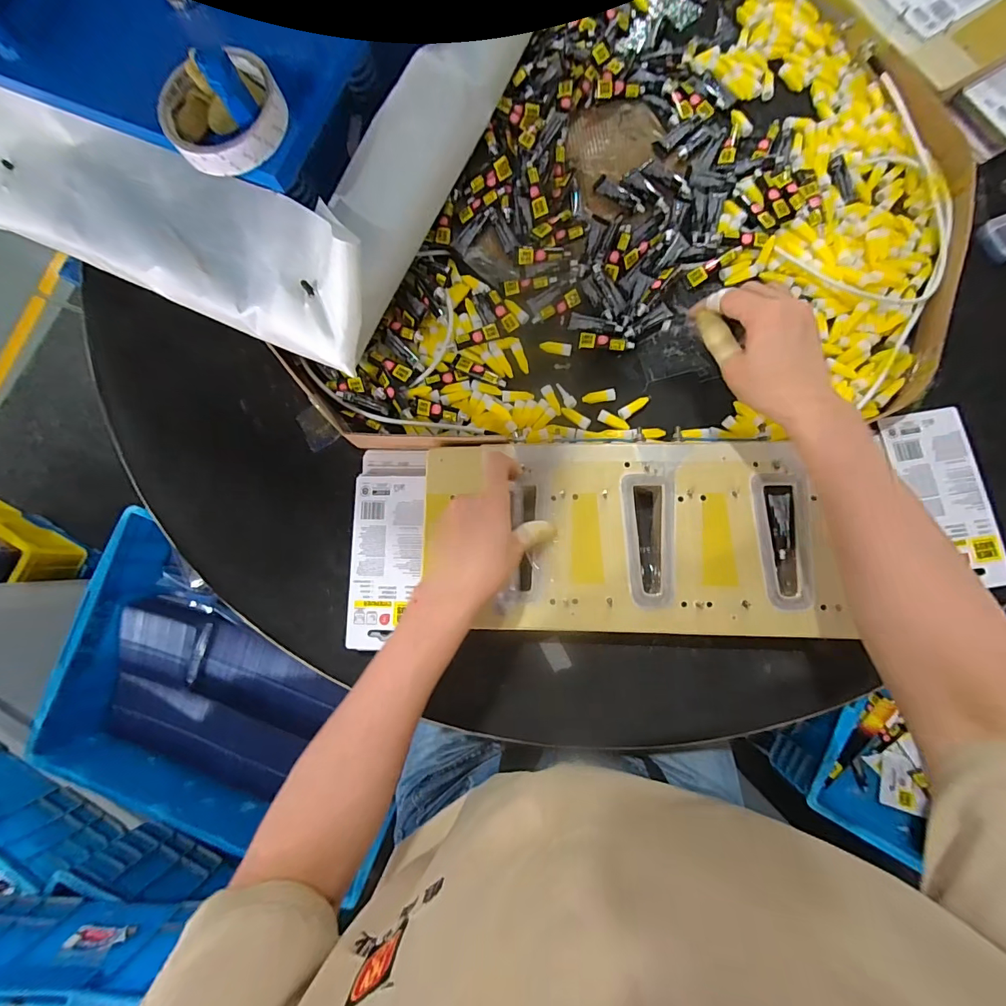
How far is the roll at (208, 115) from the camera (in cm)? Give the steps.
Edges: (156, 112), (289, 112)
Actual size ≈ 9.9 cm
Size in the image = 289 - 156 = 133 px
Focal length ≈ 440 px
Depth = focal length · actual size / size in the image = 440 · 9.9 / 133 = 32.8 cm
